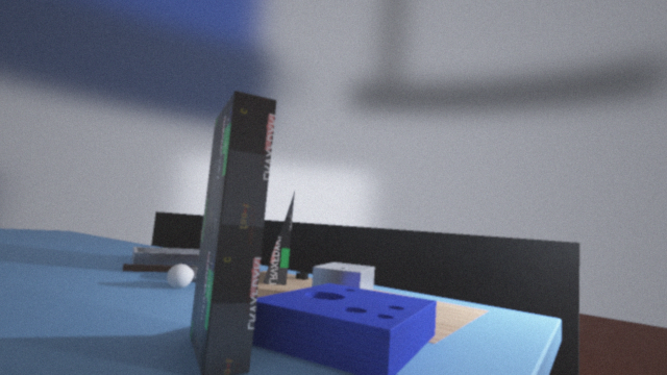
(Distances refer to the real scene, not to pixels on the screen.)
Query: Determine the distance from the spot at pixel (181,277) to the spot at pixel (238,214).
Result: 28.1 cm.
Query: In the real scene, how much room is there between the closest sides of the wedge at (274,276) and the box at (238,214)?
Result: 25.4 cm.
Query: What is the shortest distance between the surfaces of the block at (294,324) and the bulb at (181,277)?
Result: 18.7 cm.
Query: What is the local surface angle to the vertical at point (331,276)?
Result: 0 deg.
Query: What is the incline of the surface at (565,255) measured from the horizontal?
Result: 90 deg.
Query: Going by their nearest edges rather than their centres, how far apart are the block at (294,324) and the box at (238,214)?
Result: 0.8 cm.
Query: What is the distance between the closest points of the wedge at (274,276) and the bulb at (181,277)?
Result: 9.4 cm.
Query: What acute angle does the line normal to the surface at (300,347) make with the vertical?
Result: 90 deg.
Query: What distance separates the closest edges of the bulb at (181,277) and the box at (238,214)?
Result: 18.7 cm.
